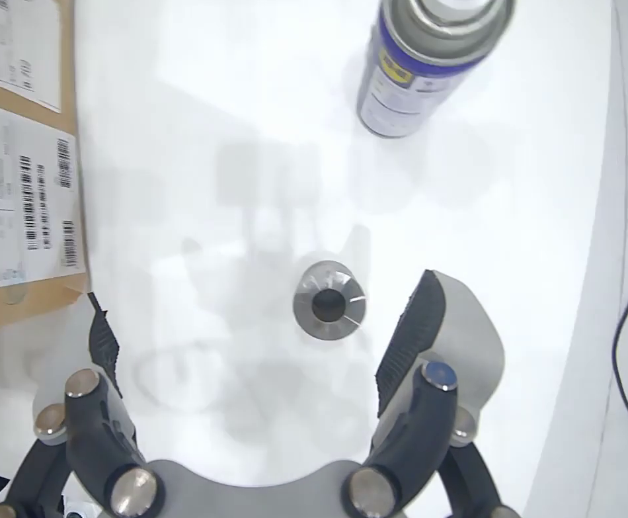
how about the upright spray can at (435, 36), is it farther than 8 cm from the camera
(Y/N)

Y

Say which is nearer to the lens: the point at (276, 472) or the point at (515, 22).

The point at (515, 22)

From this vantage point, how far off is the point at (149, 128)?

21.2 cm

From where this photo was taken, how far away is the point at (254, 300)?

22.8 cm

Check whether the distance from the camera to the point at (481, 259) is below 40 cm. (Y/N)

Y

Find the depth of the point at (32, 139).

17.0 cm

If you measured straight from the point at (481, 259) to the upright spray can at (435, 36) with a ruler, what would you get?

15.0 cm

